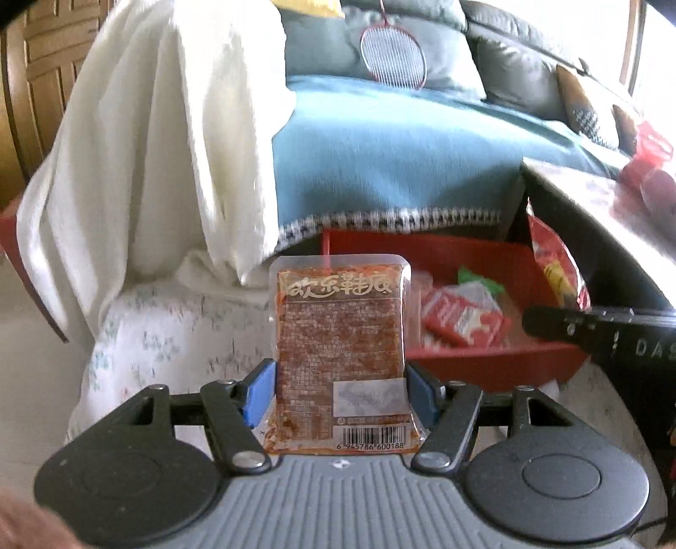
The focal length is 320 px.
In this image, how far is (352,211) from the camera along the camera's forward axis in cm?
33.0

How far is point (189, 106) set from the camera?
0.20 m

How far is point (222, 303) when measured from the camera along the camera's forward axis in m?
0.33

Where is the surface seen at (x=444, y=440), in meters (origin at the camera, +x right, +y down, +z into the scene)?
(0.025, 0.036, 0.067)

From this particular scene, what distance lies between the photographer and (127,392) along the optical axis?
23.3cm

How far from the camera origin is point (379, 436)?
0.13 m

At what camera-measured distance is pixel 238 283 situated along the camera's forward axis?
1.143ft

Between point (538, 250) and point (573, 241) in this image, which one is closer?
point (538, 250)

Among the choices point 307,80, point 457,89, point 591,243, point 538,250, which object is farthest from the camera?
point 457,89

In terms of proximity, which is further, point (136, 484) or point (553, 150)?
point (553, 150)

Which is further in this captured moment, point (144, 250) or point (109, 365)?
point (144, 250)

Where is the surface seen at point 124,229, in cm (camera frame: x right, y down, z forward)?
(-23.7, -7.0, 28.4)

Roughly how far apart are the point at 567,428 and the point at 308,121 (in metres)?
0.39

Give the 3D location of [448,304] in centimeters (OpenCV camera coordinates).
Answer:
(11.7, 1.2, 32.5)

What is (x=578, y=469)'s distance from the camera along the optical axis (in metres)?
0.04

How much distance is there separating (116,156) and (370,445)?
1.057 ft

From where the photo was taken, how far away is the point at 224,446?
0.06 metres

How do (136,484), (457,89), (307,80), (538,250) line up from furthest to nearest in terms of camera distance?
(457,89)
(307,80)
(538,250)
(136,484)

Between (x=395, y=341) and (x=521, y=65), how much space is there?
1.29m

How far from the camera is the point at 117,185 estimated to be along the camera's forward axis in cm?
24.8

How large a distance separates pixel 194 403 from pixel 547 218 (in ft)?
1.46

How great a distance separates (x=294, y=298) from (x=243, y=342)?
0.16 metres

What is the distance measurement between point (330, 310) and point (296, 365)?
0.108ft
